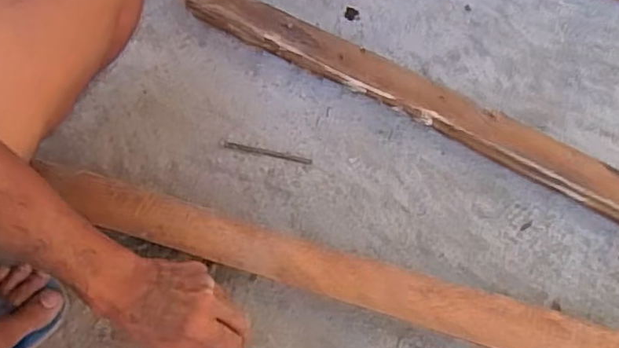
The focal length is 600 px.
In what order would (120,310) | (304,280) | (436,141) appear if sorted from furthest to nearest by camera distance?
(436,141), (304,280), (120,310)

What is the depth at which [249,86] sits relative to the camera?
0.701 metres

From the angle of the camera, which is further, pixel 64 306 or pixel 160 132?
pixel 160 132

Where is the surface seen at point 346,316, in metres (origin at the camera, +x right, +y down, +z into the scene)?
(0.037, 0.141, 0.593)

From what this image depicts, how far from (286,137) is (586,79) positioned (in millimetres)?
343

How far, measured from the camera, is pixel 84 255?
0.479 metres

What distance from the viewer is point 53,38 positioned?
517 millimetres

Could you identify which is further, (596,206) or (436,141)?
(436,141)

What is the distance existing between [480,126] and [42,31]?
0.410m

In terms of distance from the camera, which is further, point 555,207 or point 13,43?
point 555,207

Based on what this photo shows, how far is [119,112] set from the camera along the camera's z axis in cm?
70.3

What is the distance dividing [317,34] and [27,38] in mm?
289

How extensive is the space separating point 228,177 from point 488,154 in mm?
279

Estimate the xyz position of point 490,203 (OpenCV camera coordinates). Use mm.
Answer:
(189, 30, 617)

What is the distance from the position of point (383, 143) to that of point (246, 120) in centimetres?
15.6

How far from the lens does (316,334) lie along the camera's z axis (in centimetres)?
58.9

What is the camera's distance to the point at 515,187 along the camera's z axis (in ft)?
2.033

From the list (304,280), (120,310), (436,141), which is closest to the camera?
(120,310)

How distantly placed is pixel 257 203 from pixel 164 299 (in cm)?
17.4

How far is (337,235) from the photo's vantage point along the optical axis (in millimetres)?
626

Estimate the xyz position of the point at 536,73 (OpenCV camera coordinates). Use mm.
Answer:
(258, -114, 667)

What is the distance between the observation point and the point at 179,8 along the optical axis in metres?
0.751

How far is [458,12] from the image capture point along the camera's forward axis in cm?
71.2
